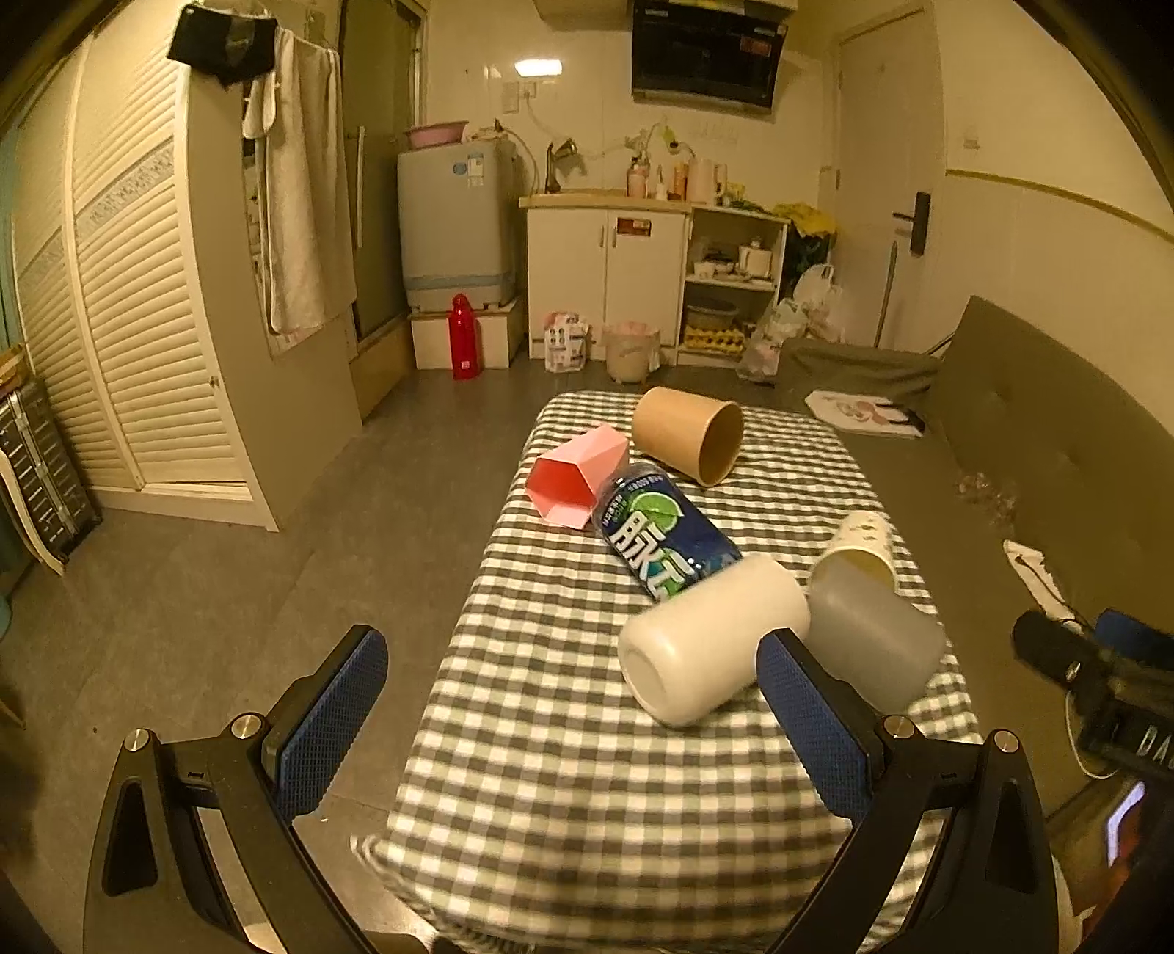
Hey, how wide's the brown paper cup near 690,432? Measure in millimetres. About 75 millimetres
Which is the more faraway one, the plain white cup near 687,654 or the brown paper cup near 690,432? The brown paper cup
